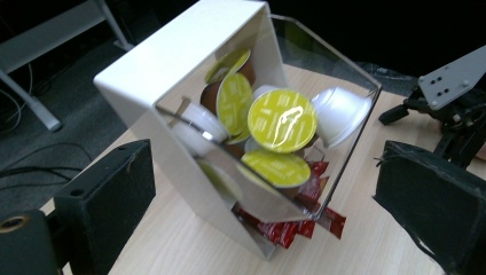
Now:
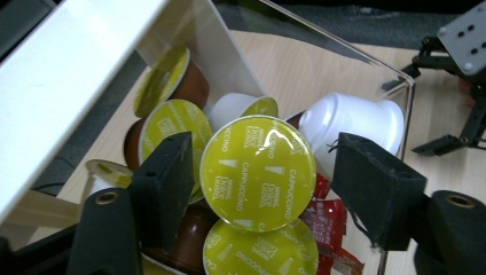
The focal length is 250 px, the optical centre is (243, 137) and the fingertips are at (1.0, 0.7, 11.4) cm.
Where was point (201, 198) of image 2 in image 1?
[238, 141]
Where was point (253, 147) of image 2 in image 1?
[282, 105]
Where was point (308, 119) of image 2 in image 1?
[316, 99]
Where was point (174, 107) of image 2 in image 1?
[238, 77]
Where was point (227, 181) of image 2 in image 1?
[263, 121]
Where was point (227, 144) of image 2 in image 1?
[267, 101]
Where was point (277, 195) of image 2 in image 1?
[292, 134]
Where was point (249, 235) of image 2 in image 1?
[269, 158]
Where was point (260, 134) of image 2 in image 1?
[287, 99]
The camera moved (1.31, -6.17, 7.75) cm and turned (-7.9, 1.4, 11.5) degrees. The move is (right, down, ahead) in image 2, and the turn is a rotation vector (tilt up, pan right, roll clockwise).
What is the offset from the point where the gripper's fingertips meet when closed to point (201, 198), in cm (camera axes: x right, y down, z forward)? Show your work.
In image 1: (238, 141)
Lens distortion: small
Corrected for the turn = (238, 141) rotated by (7.9, -1.4, -11.5) degrees = (229, 108)
Shift in y = 108 - 198 = -90 px
Pixels from centre = 108 - 137 = -29 px
Depth = (focal length * move down - pixels from centre * move ahead) / shift = (250 * (-6.17) - (-29) * 7.75) / (-90) = (-1542.5 - (-224.75)) / (-90) = -1317.75 / (-90) = 14.6 cm
Right of the camera = (x - centre x) * depth / focal length = (201 - 243) * 14.6 / 250 = -2.5 cm
Down from the camera = (y - centre y) * depth / focal length = (198 - 137) * 14.6 / 250 = 3.6 cm
From the fingertips = (right, down, depth) - fingertips = (-2.5, 3.6, 14.6) - (1.0, 0.7, 11.4) = (-3.5, 2.9, 3.2) cm
Is that point where the fingertips would close? no
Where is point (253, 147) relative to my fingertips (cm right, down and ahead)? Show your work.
In image 1: (282, 105)
Lens distortion: small
Corrected for the turn = (282, 105) rotated by (7.9, -1.4, -11.5) degrees = (266, 63)
Shift in y = 63 - 147 = -84 px
Pixels from centre = 63 - 137 = -74 px
Depth = (focal length * move down - pixels from centre * move ahead) / shift = (250 * (-6.17) - (-74) * 7.75) / (-84) = (-1542.5 - (-573.5)) / (-84) = -969 / (-84) = 11.5 cm
Right of the camera = (x - centre x) * depth / focal length = (253 - 243) * 11.5 / 250 = 0.5 cm
Down from the camera = (y - centre y) * depth / focal length = (147 - 137) * 11.5 / 250 = 0.5 cm
From the fingertips = (right, down, depth) - fingertips = (0.5, 0.5, 11.5) - (1.0, 0.7, 11.4) = (-0.5, -0.2, 0.1) cm
Is that point where the fingertips would close? yes
